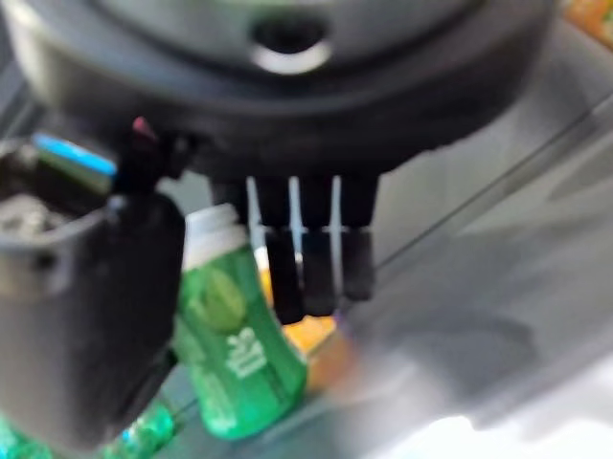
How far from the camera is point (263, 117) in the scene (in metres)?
0.050

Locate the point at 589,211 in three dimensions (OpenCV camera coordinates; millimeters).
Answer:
(80, -8, 81)

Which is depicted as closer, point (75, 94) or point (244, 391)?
point (75, 94)

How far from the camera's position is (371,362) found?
0.096 m

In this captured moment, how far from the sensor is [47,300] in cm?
4.8

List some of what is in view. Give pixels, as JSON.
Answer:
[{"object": "bottle", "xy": [234, 345]}]

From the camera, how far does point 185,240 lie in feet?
0.212

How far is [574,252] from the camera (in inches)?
2.58

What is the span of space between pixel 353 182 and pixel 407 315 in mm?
62

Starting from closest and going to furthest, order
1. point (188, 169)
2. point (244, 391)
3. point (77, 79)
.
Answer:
point (77, 79)
point (188, 169)
point (244, 391)

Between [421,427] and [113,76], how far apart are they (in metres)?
0.074

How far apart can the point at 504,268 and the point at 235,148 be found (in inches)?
3.34

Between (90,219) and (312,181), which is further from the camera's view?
(312,181)

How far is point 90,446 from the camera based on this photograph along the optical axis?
0.210ft

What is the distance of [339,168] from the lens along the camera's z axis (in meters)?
0.068

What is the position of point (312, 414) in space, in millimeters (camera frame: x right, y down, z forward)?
(2, 53, 87)

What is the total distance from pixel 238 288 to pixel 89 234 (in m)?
0.043

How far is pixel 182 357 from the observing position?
8.6cm
